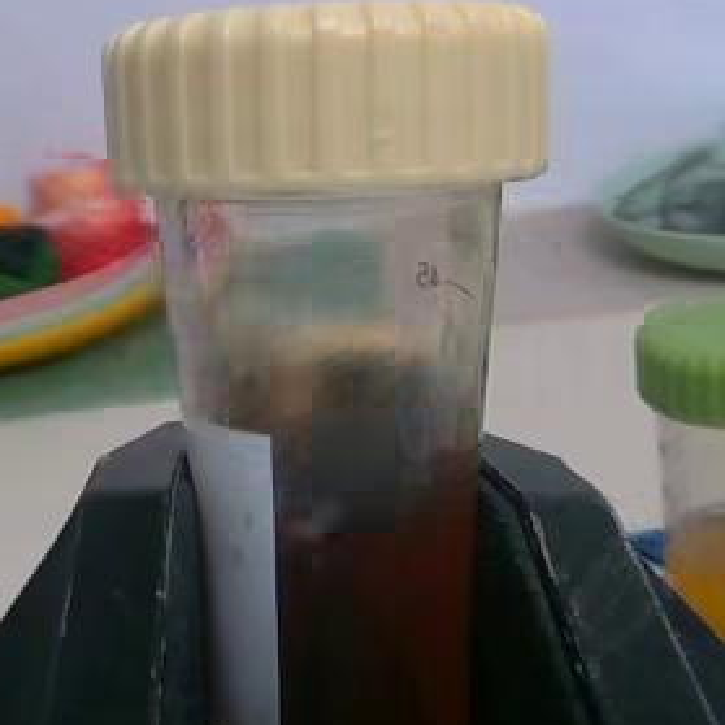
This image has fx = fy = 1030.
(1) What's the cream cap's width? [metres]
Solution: 0.012
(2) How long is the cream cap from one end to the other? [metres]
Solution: 0.031
